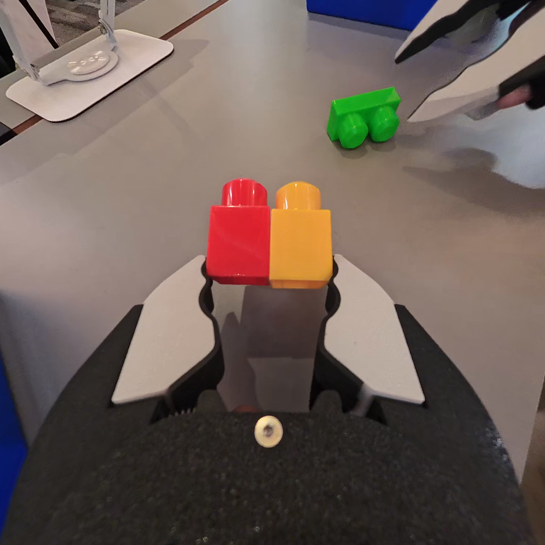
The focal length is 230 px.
[request] Depth of the red block at <238, 244> from the viewer?
A) 115 millimeters
B) 212 millimeters
C) 720 millimeters
D) 390 millimeters
[reply] A
[request] Depth of the surface at <144, 247> from the viewer?
A) 144 millimeters
B) 99 millimeters
C) 208 millimeters
D) 69 millimeters
[reply] C
[request] Depth of the orange block at <300, 247> from the viewer?
A) 526 millimeters
B) 115 millimeters
C) 245 millimeters
[reply] B
[request] Depth of the surface at <100, 106> from the viewer?
A) 314 millimeters
B) 173 millimeters
[reply] A
[request] Depth of the surface at <106, 460> from the viewer?
A) 45 millimeters
B) 24 millimeters
C) 13 millimeters
[reply] A
[request] Depth of the surface at <399, 226> from the viewer?
A) 115 millimeters
B) 40 millimeters
C) 195 millimeters
D) 68 millimeters
[reply] C
[request] Is the surface at <316, 243> in front of the surface at <427, 173>, as seen from the camera?
A) Yes
B) No
[reply] A
